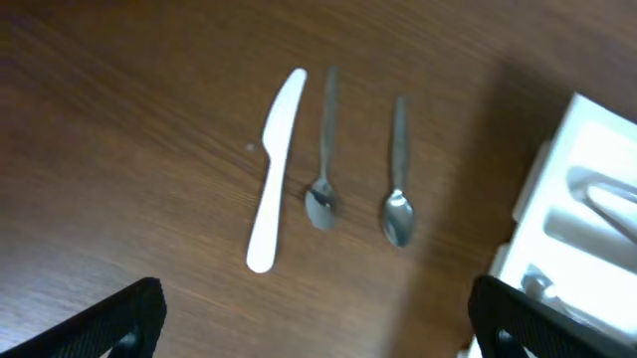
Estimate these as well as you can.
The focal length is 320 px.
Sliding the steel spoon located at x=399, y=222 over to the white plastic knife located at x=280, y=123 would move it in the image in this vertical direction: up.
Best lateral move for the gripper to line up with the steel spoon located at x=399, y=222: right.
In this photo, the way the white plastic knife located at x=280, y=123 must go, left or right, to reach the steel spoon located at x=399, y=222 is right.
